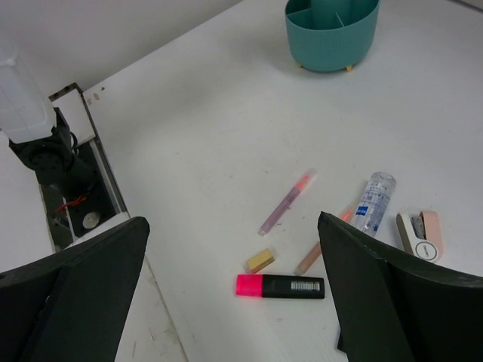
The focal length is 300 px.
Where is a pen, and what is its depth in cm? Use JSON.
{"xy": [307, 177], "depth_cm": 43.2}
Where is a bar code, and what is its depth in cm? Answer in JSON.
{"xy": [297, 286], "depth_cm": 34.5}
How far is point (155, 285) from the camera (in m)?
0.400
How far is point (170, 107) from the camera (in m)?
0.583
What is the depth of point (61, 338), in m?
0.079
